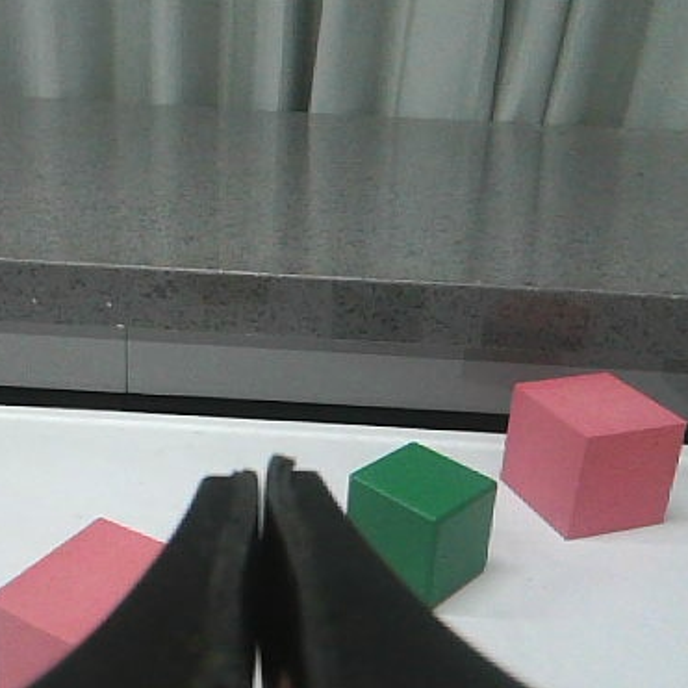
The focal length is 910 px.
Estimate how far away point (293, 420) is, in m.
0.575
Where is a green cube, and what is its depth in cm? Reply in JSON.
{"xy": [420, 507], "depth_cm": 39.4}
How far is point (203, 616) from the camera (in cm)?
8.2
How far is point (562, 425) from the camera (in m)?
0.455
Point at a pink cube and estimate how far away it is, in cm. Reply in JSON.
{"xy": [594, 447], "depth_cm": 44.2}
